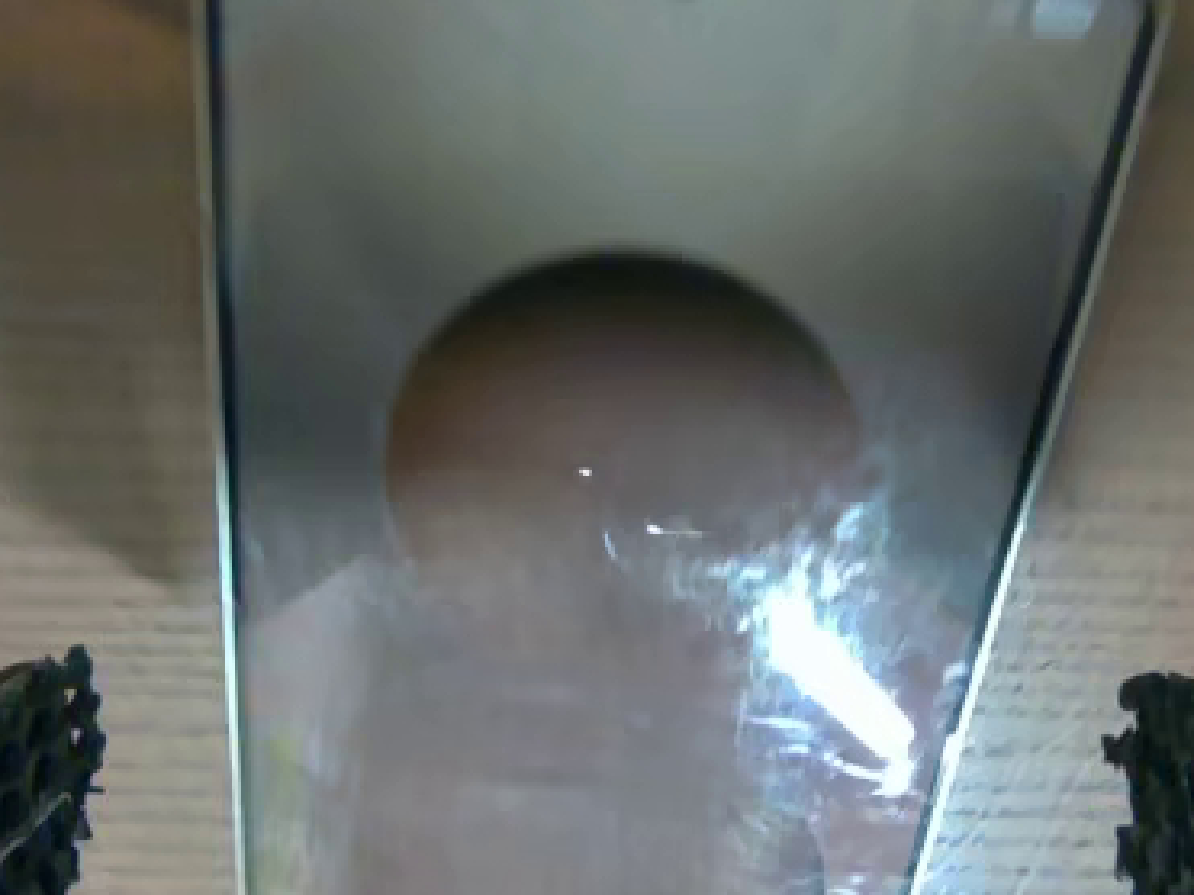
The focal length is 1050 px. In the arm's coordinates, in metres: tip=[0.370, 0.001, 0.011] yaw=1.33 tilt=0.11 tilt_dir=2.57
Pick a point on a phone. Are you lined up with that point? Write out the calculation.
Phone: at (671, 146)
Spot straight below the gripper: (615, 597)
Gap right in the image ~ 0.004 m
Gap up in the image ~ 0.049 m
Image right, in the arm's axes = (cos(yaw), sin(yaw)) = (cos(1.33), sin(1.33)) = (0.238, 0.971)
Image up, in the arm's axes = (-sin(yaw), cos(yaw)) = (-0.971, 0.238)
Move = gap right * image right + gap up * image up = 0.004 * (0.238, 0.971) + 0.049 * (-0.971, 0.238) = (-0.047, 0.016) m
New position = tip + move = (0.370, 0.001) + (-0.047, 0.016) = (0.323, 0.017) m
Length of the move = sqrt((-0.047)**2 + 0.016**2) = 0.050 m
Lined up (within 0.02 m)? 0.050 >= 0.02, so no
